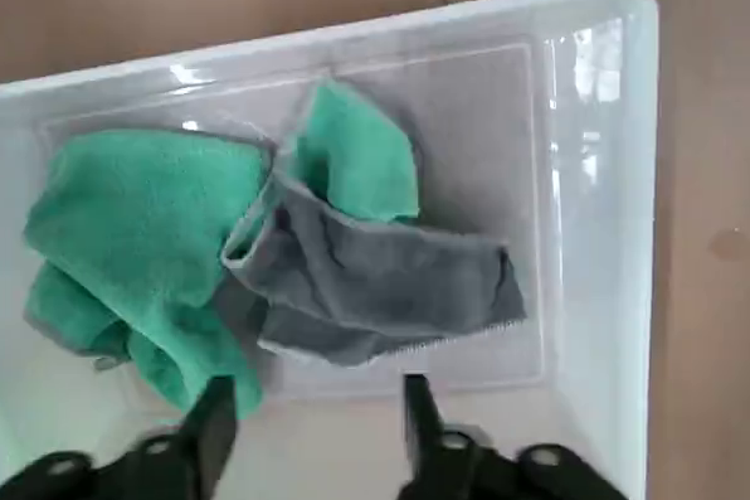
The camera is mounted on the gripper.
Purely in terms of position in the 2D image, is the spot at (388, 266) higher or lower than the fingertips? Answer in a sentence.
The spot at (388, 266) is higher in the 2D image.
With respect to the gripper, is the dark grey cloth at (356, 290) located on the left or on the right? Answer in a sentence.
To reach the dark grey cloth at (356, 290), the hand has to go right.
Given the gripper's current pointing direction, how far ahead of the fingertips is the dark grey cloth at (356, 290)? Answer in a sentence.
Along the gripper's pointing direction, the dark grey cloth at (356, 290) lies ahead of the fingertips by 10.6 cm.
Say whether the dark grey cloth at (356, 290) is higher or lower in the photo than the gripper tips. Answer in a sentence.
In the photo, the dark grey cloth at (356, 290) appears higher than the gripper tips.
